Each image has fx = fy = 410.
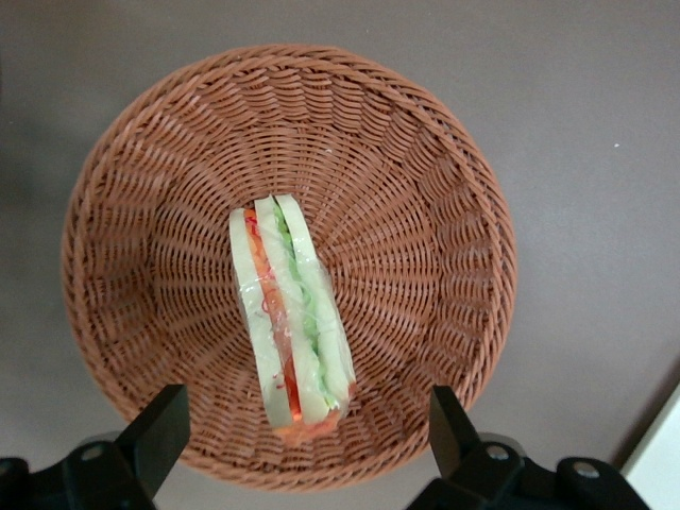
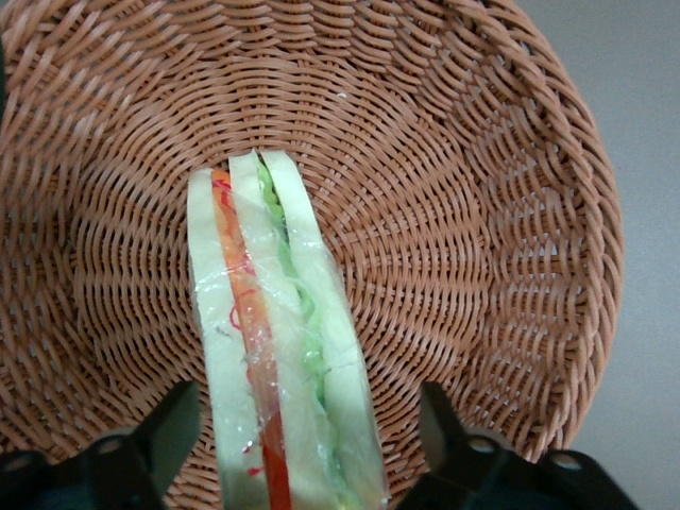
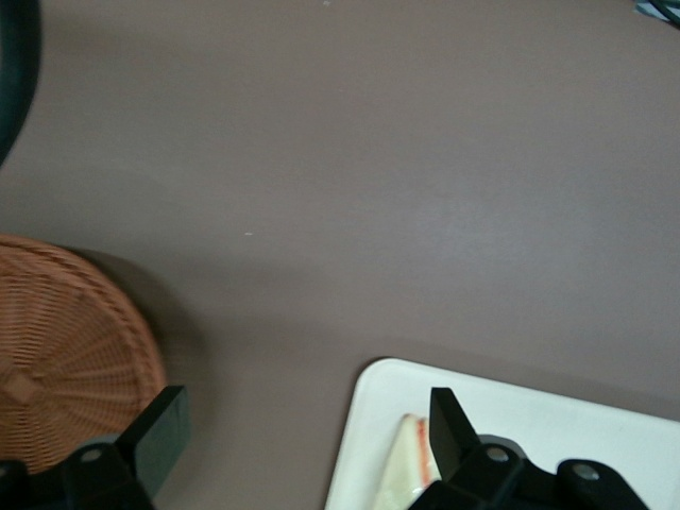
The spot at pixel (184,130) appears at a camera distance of 39.5 cm.
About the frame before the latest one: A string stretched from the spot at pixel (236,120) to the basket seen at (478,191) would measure 12.6 cm.
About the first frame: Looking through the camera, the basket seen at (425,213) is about 30.0 cm away.
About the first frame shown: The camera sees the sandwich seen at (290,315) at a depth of 22.7 cm.
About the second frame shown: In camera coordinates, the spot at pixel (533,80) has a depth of 16.1 cm.
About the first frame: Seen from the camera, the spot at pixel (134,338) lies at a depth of 29.8 cm.
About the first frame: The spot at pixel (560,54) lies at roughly 29.2 cm from the camera.
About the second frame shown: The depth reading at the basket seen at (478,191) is 20.7 cm.
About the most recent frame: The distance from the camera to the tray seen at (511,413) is 42.1 cm.
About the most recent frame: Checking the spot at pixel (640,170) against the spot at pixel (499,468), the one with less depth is the spot at pixel (499,468).
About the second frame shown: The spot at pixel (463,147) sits 20.6 cm from the camera.
